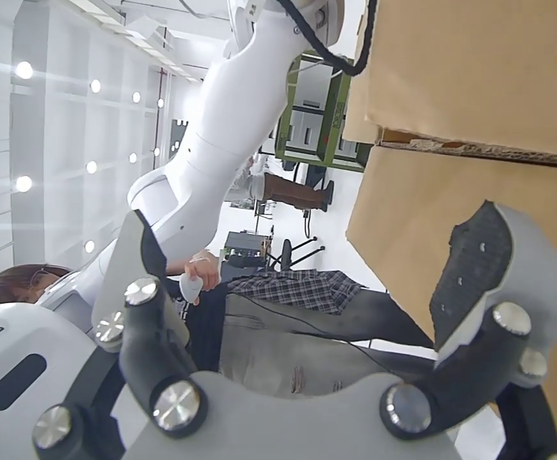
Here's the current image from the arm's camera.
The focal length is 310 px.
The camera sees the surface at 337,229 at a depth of 299 centimeters.
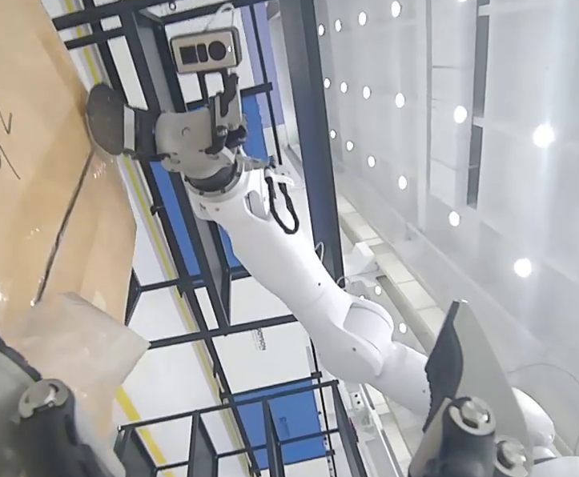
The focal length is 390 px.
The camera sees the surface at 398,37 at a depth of 525 centimeters.
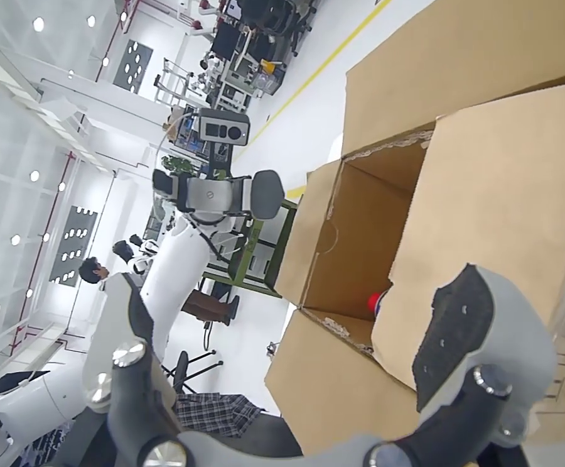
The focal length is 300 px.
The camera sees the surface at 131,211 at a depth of 626 centimeters.
